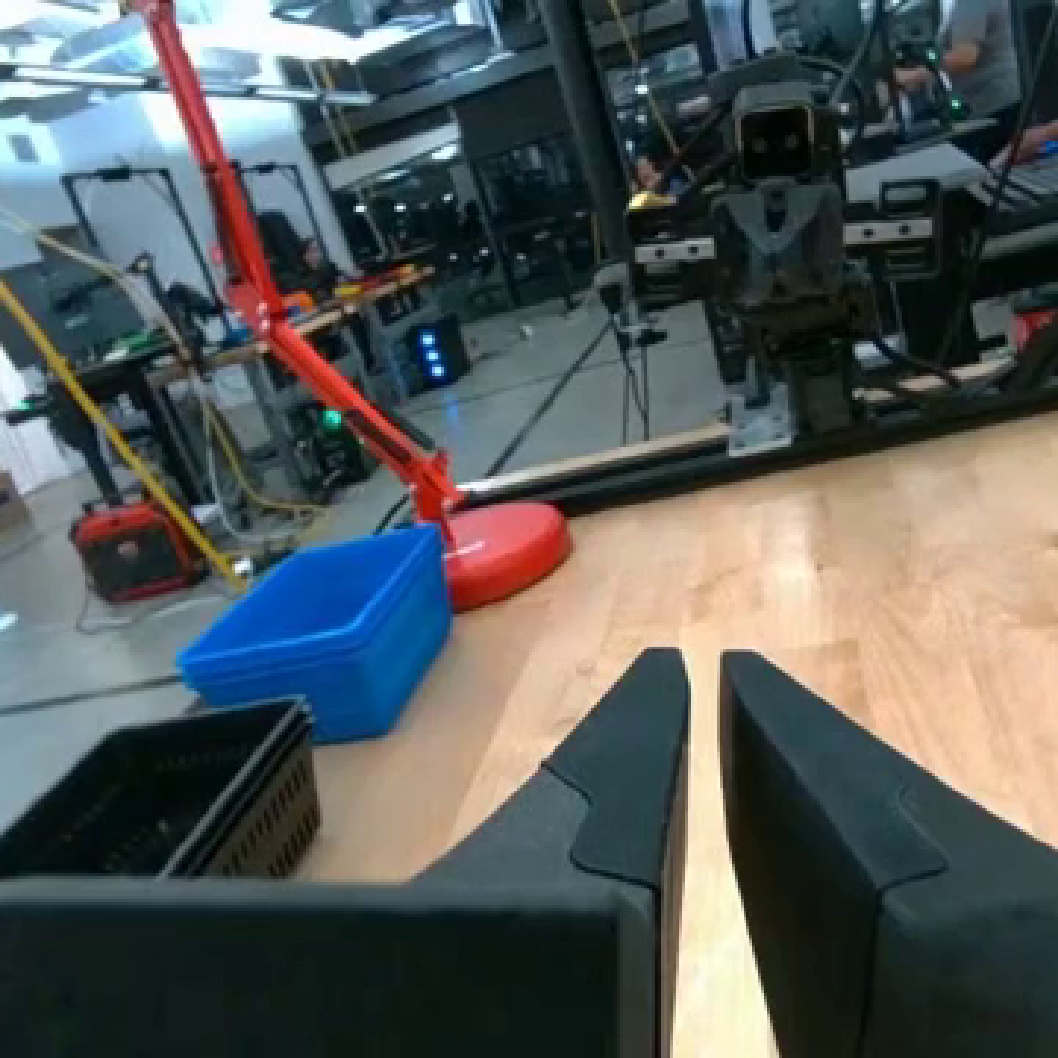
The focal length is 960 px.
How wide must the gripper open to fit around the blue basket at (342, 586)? Roughly 6.2 inches.
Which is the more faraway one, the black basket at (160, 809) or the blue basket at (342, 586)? My answer is the blue basket.
